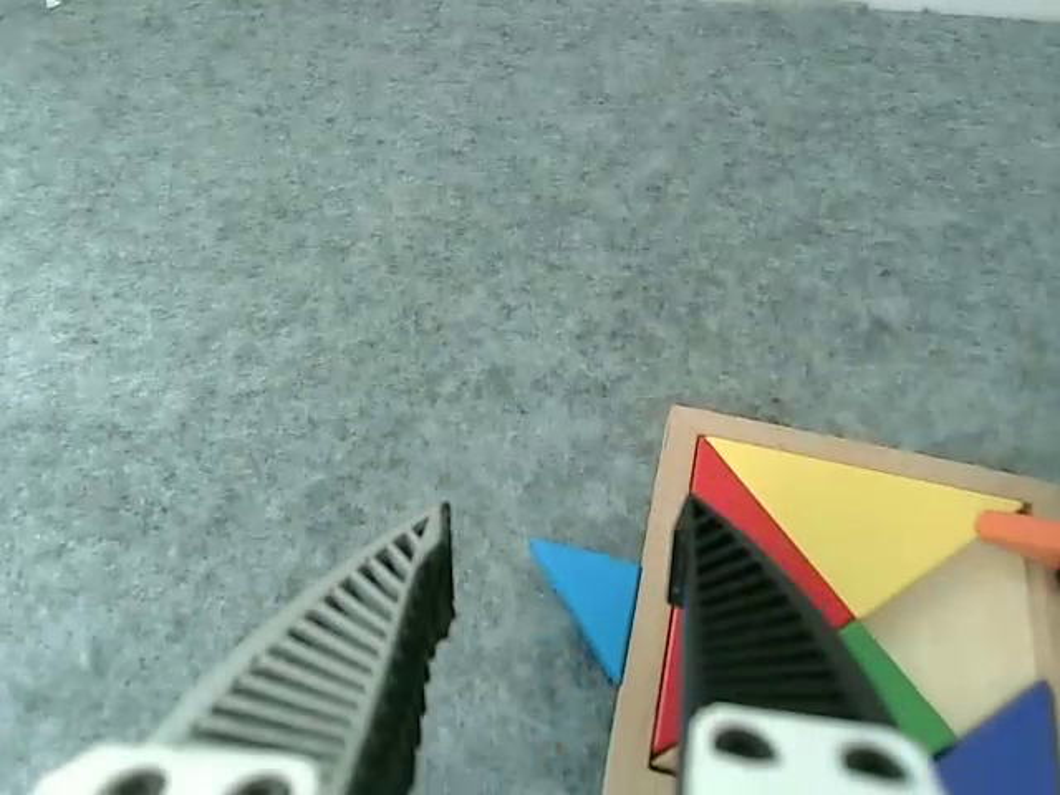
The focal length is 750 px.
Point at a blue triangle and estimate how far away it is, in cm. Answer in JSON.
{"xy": [598, 598], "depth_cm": 21.2}
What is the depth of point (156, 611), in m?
0.219
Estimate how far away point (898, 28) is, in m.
0.378
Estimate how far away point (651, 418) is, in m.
0.254
